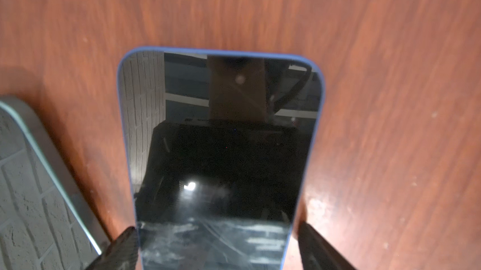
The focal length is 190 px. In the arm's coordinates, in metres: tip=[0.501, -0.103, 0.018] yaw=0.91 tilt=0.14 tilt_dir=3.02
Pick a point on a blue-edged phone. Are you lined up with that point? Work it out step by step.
Blue-edged phone: at (217, 130)
Going straight down, the gripper lands at: (220, 230)
Offset right in the image ~ -0.001 m
Offset up in the image ~ 0.052 m
Image right, in the arm's axes = (cos(yaw), sin(yaw)) = (cos(0.91), sin(0.91)) = (0.614, 0.790)
Image up, in the arm's axes = (-sin(yaw), cos(yaw)) = (-0.790, 0.614)
Move = offset right * image right + offset up * image up = -0.001 * (0.614, 0.790) + 0.052 * (-0.790, 0.614) = (-0.042, 0.031) m
New position = tip + move = (0.501, -0.103) + (-0.042, 0.031) = (0.459, -0.072) m
Distance to move = sqrt((-0.042)**2 + 0.031**2) = 0.052 m
Lined up (within 0.02 m)? 0.052 >= 0.02, so no
